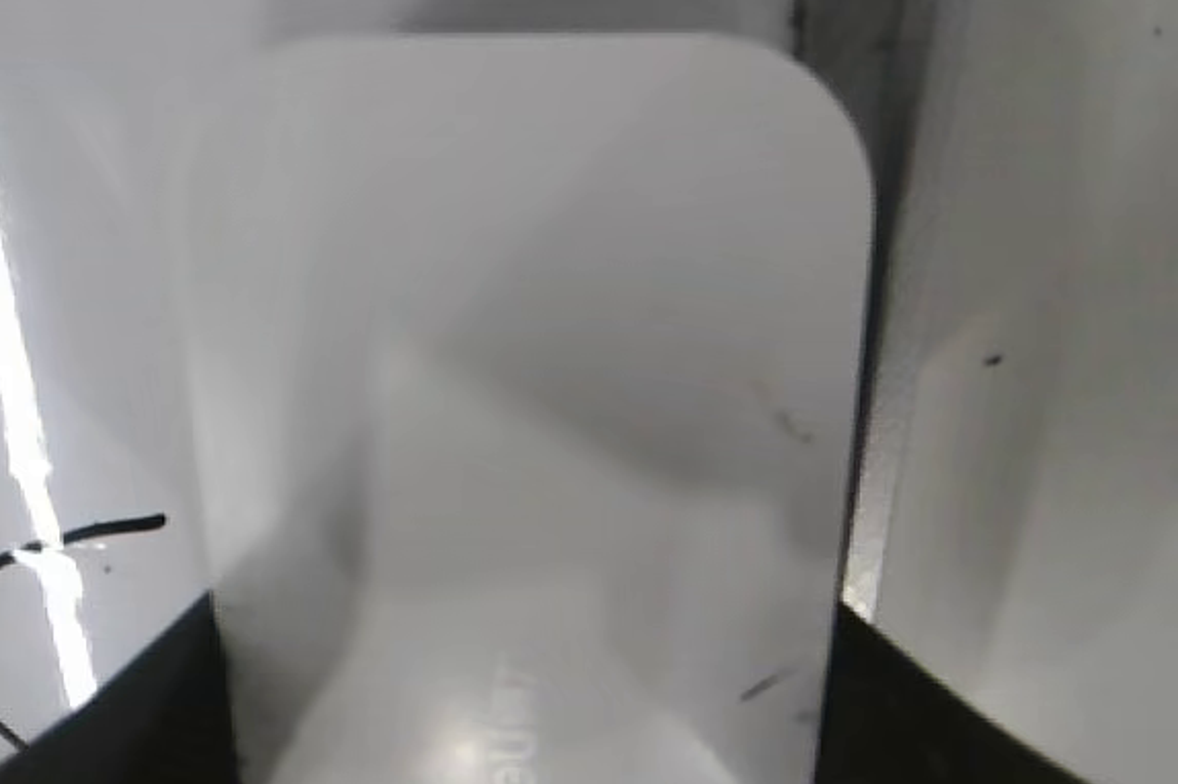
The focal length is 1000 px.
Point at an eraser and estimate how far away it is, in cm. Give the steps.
Pixel: (524, 497)
Opposite edges: (202, 500), (844, 500)
Apparent size = 844 - 202 = 642 px
True size ≈ 5.9 cm
Depth = focal length · true size / apparent size = 1000 · 5.9 / 642 = 9.2 cm
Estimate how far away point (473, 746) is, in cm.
10.0
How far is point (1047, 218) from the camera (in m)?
0.123
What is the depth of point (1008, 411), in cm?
13.4
